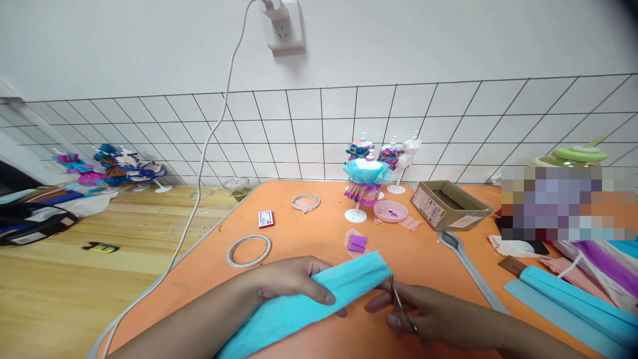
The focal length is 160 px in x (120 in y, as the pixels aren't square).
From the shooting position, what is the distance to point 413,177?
604 mm

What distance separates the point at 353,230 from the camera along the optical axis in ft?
1.26

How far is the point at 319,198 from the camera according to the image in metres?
0.54

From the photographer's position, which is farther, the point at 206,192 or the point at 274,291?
the point at 206,192

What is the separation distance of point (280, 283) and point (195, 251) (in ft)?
0.95

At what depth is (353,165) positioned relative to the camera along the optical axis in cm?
32.7

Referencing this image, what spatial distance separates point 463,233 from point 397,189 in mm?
237

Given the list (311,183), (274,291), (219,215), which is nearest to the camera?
(274,291)

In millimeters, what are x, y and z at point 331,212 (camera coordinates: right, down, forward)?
(22, 124, 473)

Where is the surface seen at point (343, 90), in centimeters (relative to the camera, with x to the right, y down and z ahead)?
(5.3, -33.5, 42.8)

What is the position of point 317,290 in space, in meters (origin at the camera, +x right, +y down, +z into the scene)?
(-0.009, 0.185, 0.199)

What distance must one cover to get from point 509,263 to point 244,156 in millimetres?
837

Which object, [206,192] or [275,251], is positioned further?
[206,192]

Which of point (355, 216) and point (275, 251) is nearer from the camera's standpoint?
point (275, 251)

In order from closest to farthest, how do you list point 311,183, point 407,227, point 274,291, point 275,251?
point 274,291 → point 275,251 → point 407,227 → point 311,183

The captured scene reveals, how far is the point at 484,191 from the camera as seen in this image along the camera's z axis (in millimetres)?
534

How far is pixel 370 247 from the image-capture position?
36.1cm

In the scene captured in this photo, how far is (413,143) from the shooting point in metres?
0.43

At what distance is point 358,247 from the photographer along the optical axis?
0.35m

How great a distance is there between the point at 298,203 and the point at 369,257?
0.33 metres

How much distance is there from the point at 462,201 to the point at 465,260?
0.17 meters

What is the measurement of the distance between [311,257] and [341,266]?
0.173ft

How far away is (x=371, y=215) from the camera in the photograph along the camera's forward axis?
449 millimetres
